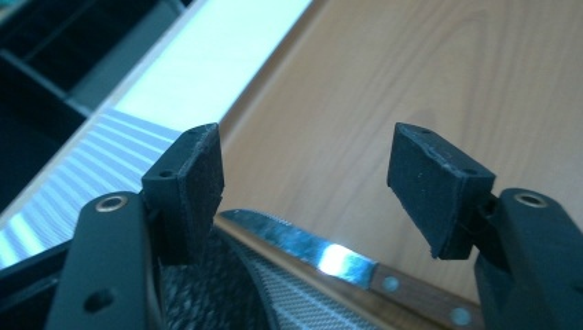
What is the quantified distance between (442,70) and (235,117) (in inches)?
6.00

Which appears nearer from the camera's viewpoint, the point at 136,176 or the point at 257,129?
the point at 257,129

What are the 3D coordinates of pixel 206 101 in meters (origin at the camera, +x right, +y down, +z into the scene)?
(-0.081, -0.062, 0.287)

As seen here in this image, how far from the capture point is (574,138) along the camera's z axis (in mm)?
137

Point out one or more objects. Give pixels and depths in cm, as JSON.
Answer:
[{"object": "serrated blade", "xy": [303, 246], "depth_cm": 15.7}]

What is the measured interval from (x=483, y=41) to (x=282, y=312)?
0.667 feet

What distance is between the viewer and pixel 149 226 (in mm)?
71

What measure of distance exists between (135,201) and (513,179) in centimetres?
15.6

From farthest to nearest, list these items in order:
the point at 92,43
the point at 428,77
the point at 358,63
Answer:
the point at 92,43 → the point at 358,63 → the point at 428,77

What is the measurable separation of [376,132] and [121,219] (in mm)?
151

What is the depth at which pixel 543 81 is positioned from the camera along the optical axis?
0.158m

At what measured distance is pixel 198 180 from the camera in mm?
84

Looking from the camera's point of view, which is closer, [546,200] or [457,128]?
[546,200]

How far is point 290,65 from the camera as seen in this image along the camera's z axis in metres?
0.256

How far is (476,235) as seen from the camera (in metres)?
0.077

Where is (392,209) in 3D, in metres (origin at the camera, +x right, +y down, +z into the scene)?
(0.053, 0.023, 0.153)

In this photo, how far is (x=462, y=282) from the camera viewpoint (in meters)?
0.124

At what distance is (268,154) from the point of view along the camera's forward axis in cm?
20.9
